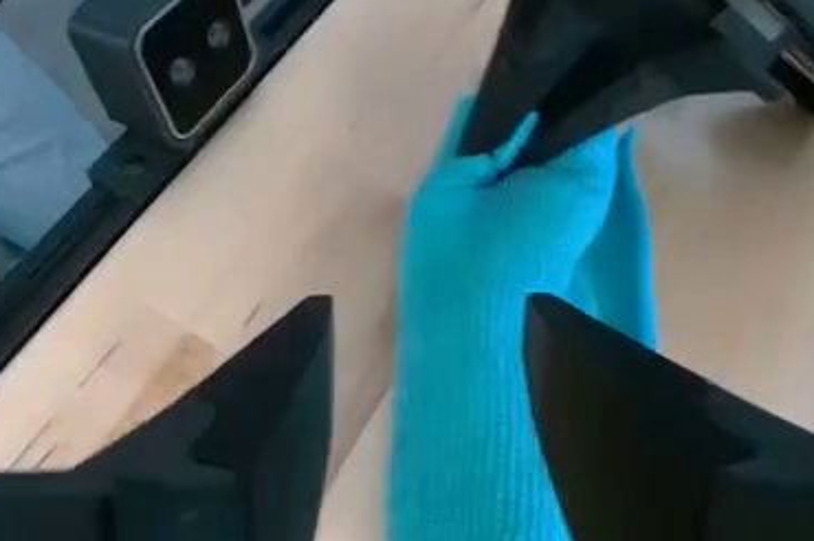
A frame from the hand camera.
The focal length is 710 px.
Operator: Fingertips to the teal microfiber towel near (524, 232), what's the distance in mm?
Robot: 83
